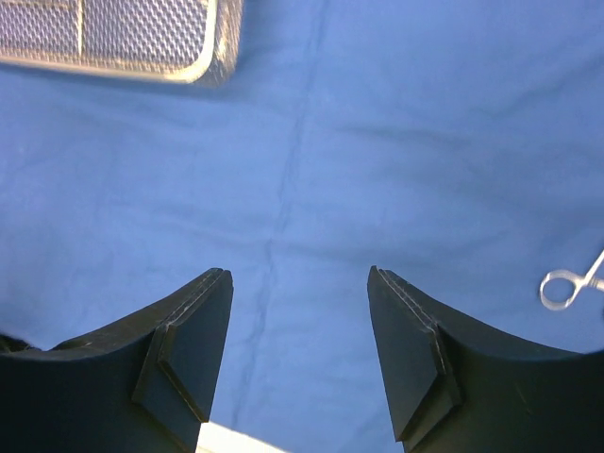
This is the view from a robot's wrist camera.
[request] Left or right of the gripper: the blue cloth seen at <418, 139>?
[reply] right
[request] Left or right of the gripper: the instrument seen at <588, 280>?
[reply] right
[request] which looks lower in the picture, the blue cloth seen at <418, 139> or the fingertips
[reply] the fingertips
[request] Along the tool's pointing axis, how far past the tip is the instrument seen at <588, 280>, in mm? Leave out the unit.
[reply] 74
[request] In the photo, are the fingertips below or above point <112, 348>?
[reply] above
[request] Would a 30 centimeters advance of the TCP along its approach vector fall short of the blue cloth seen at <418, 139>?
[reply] no
